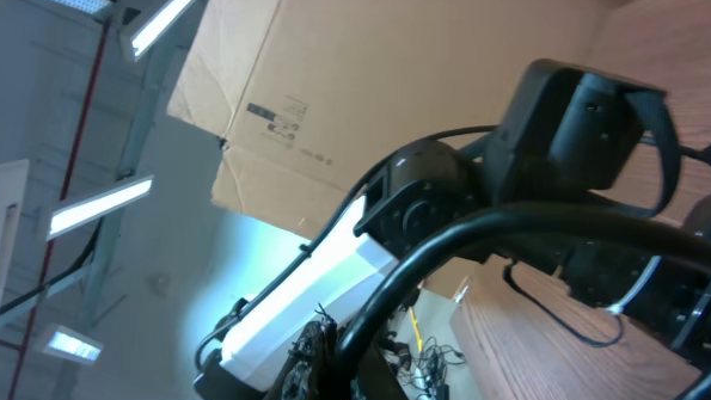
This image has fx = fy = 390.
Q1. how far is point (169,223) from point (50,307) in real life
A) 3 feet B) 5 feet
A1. B) 5 feet

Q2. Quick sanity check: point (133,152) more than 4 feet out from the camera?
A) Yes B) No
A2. A) Yes

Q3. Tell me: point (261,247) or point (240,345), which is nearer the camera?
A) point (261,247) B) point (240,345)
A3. B) point (240,345)

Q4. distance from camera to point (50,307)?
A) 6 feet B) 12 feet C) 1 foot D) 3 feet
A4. B) 12 feet

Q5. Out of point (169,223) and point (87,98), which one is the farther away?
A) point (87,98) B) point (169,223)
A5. B) point (169,223)

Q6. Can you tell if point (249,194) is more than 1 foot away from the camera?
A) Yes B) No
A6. A) Yes

